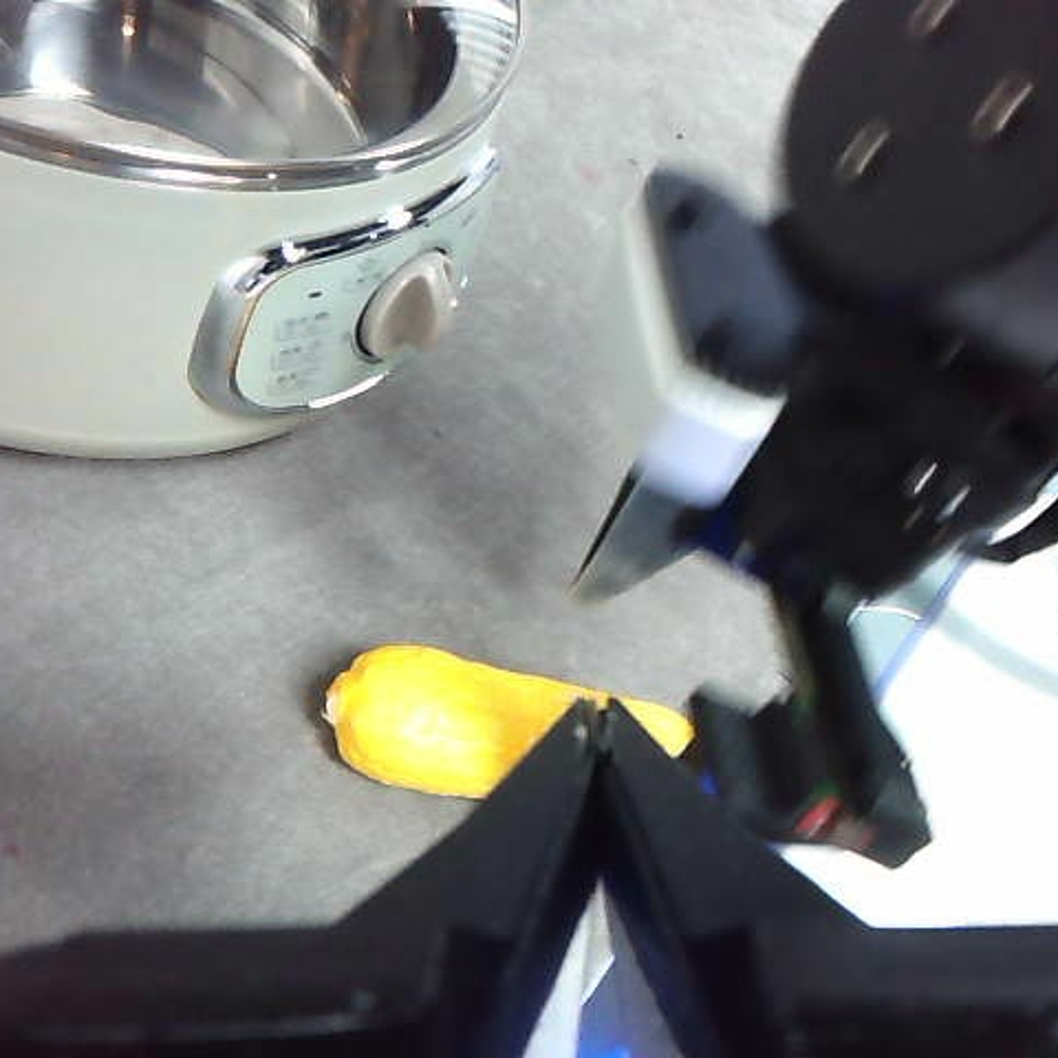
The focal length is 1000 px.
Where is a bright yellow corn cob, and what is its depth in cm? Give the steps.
Pixel: (450, 724)
Opposite edges: (443, 795), (475, 665)
Span in the image = √((475 - 443)² + (795 - 665)²) = 134 px
Actual span ≈ 4.2 cm
Depth = focal length × actual span / span in the image = 1000 × 4.2 / 134 = 31.3 cm
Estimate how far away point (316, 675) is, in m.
0.334
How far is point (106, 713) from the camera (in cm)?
30.1
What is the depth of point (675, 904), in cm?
8.0
